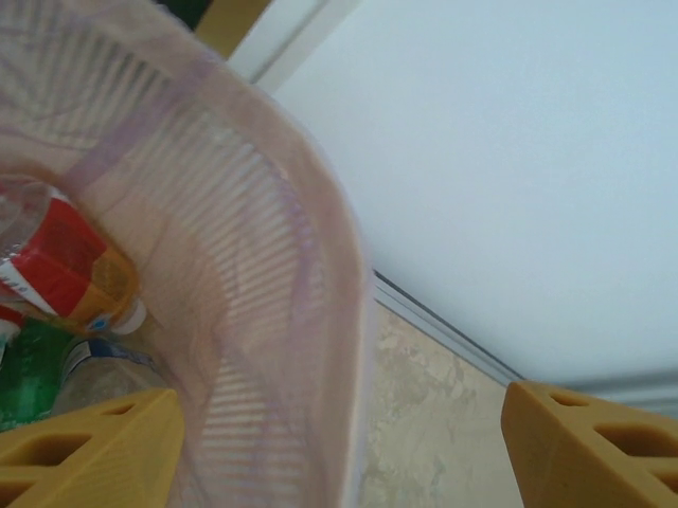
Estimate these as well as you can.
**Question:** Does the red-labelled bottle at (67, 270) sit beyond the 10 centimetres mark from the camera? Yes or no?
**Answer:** Yes.

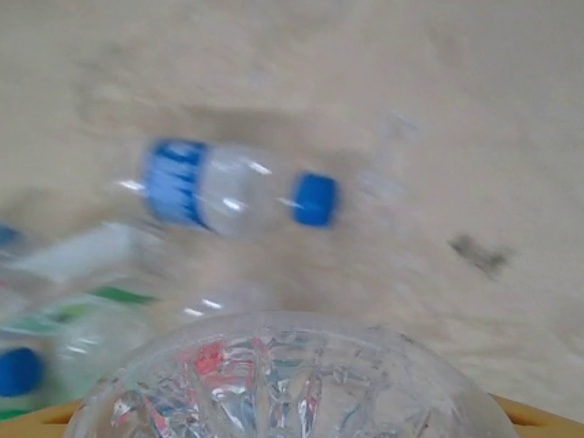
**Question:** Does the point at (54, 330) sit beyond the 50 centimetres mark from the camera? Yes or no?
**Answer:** No.

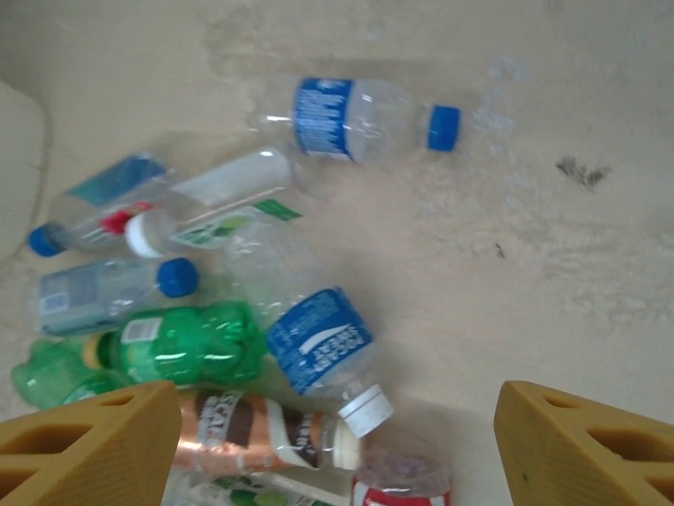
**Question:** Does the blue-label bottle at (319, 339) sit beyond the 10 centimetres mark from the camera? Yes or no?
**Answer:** Yes.

